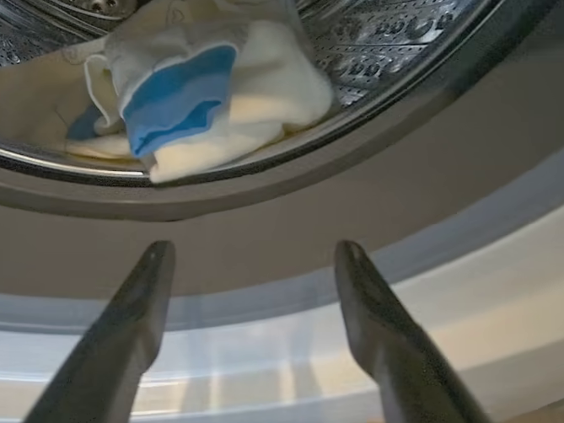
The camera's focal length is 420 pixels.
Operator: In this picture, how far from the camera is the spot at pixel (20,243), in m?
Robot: 0.169
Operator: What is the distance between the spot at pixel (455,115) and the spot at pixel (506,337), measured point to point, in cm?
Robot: 11.0
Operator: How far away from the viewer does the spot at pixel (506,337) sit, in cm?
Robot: 19.0
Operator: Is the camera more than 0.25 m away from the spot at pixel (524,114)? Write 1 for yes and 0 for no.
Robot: 0
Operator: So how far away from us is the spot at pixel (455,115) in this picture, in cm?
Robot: 14.1
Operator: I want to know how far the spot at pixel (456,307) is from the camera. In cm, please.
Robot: 17.7
